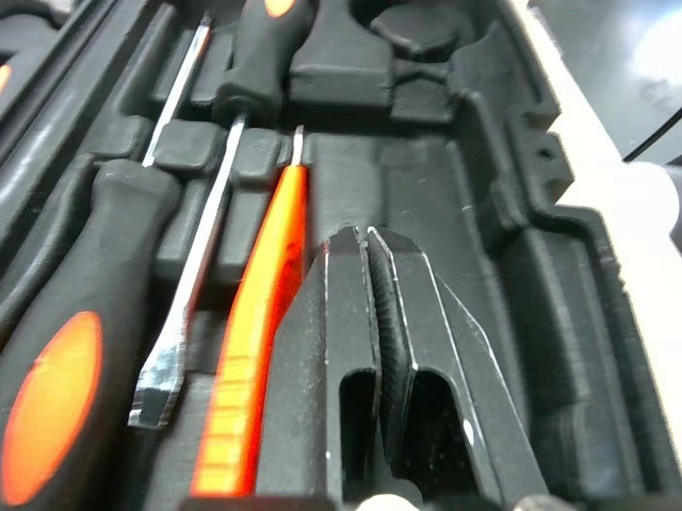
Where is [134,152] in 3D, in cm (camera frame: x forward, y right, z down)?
(12.1, -6.0, -3.0)

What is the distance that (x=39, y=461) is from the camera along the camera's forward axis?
7.2cm

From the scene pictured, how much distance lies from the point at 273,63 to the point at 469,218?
0.281 feet

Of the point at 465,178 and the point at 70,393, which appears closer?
the point at 70,393

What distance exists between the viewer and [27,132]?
115 millimetres

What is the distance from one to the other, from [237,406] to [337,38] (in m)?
0.14

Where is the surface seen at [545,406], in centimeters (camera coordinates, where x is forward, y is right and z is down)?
(9.7, 4.8, 3.5)

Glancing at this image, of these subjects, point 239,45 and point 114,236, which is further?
point 239,45

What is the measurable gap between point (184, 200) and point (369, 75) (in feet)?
0.26

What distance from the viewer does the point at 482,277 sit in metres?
0.12

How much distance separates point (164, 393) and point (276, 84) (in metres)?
0.10

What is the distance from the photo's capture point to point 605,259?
0.334ft

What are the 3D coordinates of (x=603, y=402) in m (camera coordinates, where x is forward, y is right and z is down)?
(0.088, 0.057, 0.032)

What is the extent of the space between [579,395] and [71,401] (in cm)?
10.3

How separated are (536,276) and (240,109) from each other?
0.337ft

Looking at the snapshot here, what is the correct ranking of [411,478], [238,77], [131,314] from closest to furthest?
[411,478] → [131,314] → [238,77]

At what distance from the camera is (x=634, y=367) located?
3.55 inches

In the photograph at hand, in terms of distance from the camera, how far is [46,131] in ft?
0.38

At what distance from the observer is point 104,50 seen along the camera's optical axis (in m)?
0.14

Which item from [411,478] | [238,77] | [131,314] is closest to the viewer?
[411,478]

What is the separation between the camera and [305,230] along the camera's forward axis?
11.3 cm

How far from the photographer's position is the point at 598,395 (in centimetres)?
8.9

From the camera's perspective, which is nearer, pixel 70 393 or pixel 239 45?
pixel 70 393
